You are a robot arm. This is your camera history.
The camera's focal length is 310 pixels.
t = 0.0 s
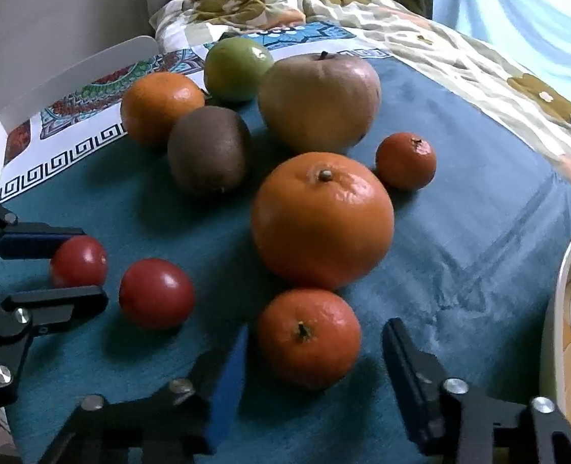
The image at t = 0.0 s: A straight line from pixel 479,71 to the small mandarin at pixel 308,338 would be 1025mm long.
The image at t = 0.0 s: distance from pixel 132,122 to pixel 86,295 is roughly 112mm
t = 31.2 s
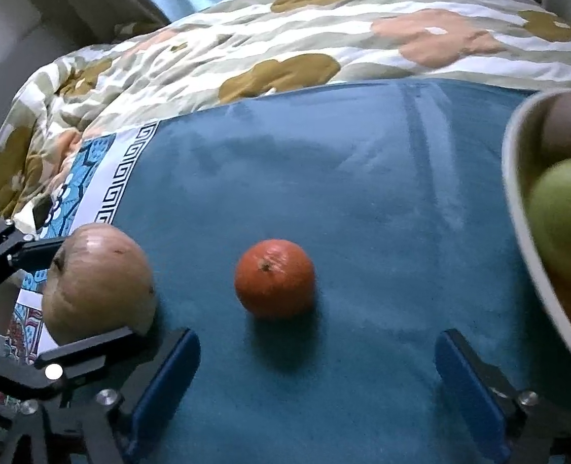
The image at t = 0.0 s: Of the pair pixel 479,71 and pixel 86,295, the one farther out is pixel 479,71.
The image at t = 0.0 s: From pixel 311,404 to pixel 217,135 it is 134mm.
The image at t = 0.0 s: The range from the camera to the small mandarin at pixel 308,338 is 98mm.
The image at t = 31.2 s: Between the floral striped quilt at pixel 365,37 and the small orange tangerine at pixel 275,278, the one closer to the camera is the small orange tangerine.
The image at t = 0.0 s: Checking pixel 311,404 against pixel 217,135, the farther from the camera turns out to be pixel 217,135.
